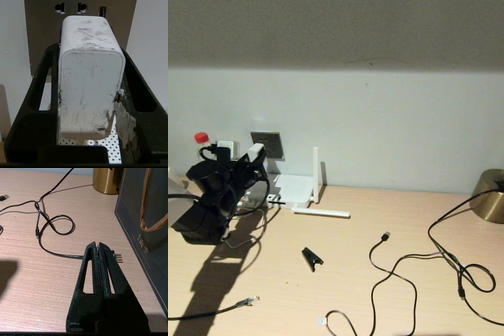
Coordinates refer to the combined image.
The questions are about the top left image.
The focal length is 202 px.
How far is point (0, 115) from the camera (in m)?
0.227
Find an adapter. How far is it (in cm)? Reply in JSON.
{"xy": [90, 80], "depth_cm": 9.2}
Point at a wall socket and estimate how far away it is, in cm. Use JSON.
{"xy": [44, 15], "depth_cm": 16.2}
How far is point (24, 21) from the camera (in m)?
0.174
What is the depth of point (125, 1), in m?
0.162
